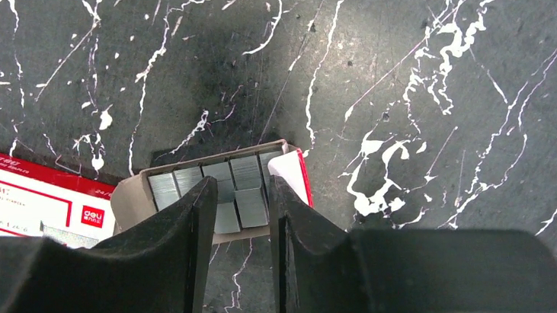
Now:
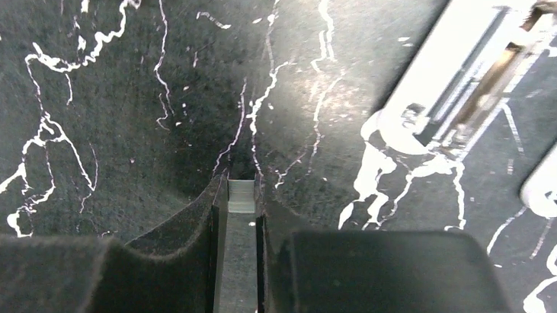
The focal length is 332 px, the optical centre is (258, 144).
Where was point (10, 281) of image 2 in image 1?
on the gripper
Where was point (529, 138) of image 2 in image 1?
out of view
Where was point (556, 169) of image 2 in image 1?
out of view
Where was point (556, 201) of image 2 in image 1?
out of view
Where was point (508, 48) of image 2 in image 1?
out of view
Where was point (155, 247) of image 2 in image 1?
on the gripper
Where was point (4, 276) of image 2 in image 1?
on the gripper
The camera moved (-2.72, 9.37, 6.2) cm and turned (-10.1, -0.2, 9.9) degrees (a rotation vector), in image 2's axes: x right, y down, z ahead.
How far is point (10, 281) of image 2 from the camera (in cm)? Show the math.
Same point in image 1: it moves with the camera, so can't triangulate
Depth by eye ~ 3.1 cm
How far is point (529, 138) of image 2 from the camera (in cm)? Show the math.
Same point in image 1: out of view, so can't triangulate
Depth by eye ~ 15.6 cm
